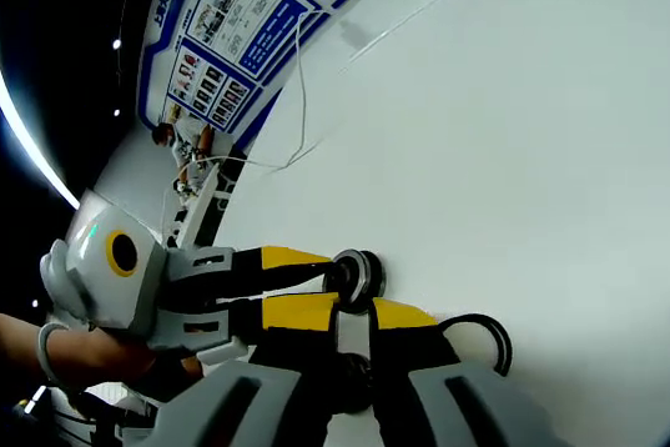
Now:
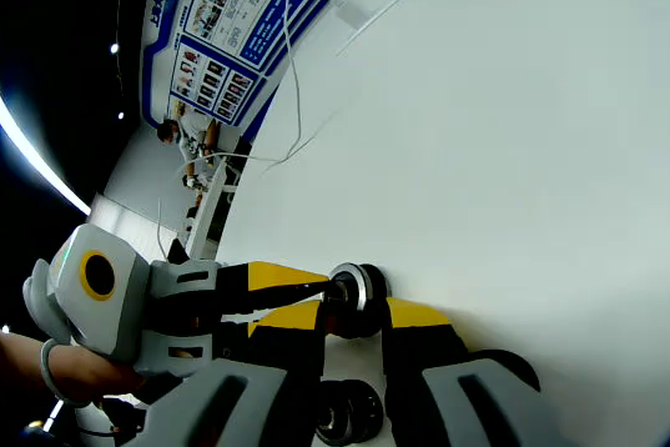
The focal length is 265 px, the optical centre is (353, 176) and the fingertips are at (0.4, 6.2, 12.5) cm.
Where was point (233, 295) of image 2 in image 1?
[248, 274]
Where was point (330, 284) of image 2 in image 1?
[334, 265]
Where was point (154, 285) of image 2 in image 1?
[169, 268]
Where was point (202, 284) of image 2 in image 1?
[219, 265]
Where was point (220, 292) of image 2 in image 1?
[235, 272]
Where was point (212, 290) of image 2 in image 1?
[228, 270]
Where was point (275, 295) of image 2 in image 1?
[286, 273]
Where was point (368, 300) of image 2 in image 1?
[366, 282]
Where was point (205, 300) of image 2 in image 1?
[220, 281]
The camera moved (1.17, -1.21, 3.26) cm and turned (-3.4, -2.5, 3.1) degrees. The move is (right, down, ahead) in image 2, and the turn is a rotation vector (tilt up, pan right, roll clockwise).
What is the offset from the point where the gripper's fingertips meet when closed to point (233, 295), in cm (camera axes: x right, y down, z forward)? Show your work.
Same point in image 1: (248, 274)
Lens distortion: too large to triangulate
Estimated depth ~ 13.2 cm
Right of the camera ~ -6.9 cm
Down from the camera ~ 6.9 cm
From the fingertips = (right, down, depth) - fingertips = (-6.9, 6.9, 13.2) - (0.4, 6.2, 12.5) = (-7.3, 0.7, 0.7) cm
Would closing now pinch that exact spot? no
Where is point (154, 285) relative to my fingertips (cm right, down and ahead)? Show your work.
Same point in image 1: (169, 268)
Lens distortion: too large to triangulate
Estimated depth ~ 13.3 cm
Right of the camera ~ -13.7 cm
Down from the camera ~ 7.5 cm
From the fingertips = (right, down, depth) - fingertips = (-13.7, 7.5, 13.3) - (0.4, 6.2, 12.5) = (-14.1, 1.3, 0.8) cm
Would closing now pinch that exact spot? no
